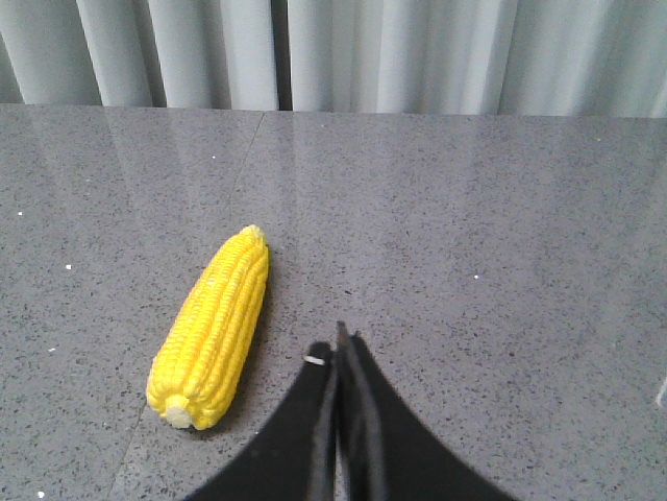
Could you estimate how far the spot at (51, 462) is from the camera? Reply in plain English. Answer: Roughly 28.9 centimeters.
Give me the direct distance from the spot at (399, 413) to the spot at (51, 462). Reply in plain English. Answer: That's roughly 28.4 centimeters.
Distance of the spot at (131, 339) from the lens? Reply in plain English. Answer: Its depth is about 36.3 centimeters.
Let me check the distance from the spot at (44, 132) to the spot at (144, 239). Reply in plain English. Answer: approx 29.2 centimeters
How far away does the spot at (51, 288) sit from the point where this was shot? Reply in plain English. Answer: 40.5 centimeters.
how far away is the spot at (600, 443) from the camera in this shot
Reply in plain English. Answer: I'd estimate 30.0 centimeters.
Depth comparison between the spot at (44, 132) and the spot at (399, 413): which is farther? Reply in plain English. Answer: The spot at (44, 132) lies farther out.
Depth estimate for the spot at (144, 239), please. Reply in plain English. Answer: Approximately 46.0 centimeters.
